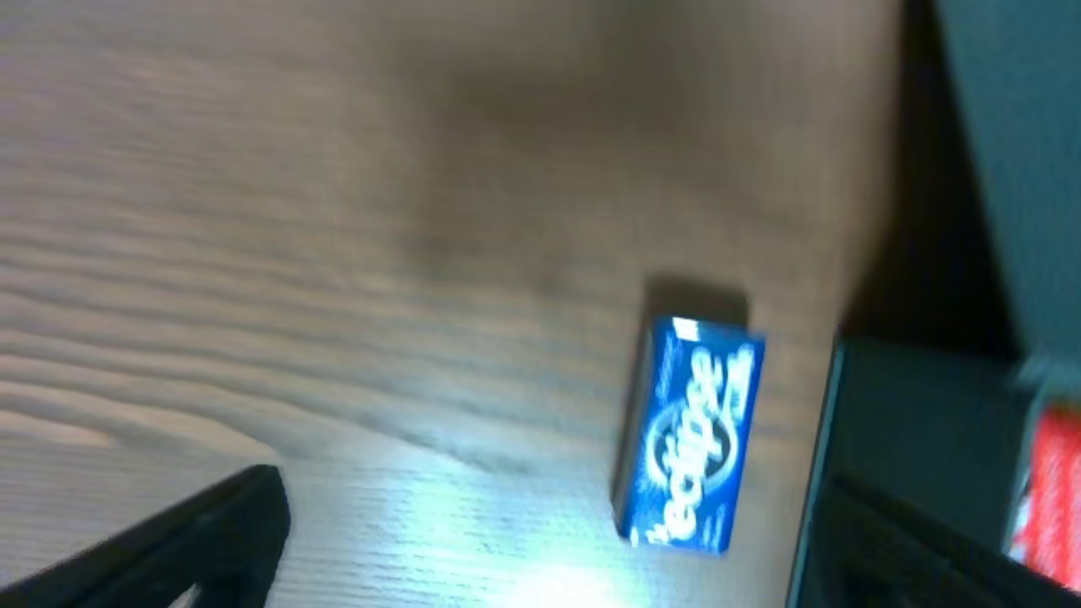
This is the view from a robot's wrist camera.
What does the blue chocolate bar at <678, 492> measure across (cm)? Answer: 3.8
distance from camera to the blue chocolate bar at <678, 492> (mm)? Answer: 183
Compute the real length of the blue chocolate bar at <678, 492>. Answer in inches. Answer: 3.0
